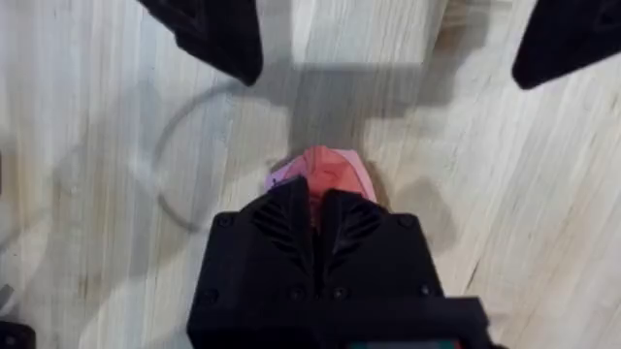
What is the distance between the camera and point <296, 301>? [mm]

123

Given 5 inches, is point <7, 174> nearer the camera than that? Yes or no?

No

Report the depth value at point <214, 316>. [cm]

12.2

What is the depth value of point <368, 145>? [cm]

28.1

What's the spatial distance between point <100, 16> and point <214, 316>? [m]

0.244

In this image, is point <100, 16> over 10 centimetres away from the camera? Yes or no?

Yes

